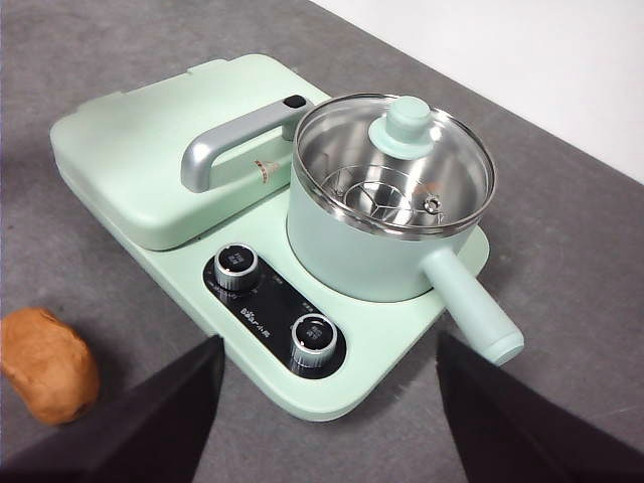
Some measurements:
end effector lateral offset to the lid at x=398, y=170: right by 5.8 cm
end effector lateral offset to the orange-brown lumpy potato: left by 18.7 cm
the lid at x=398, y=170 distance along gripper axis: 27.3 cm
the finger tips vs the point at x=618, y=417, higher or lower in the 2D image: higher
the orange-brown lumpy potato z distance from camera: 30.4 cm
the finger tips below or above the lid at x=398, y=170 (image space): below
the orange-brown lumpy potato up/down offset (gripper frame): down by 11.9 cm
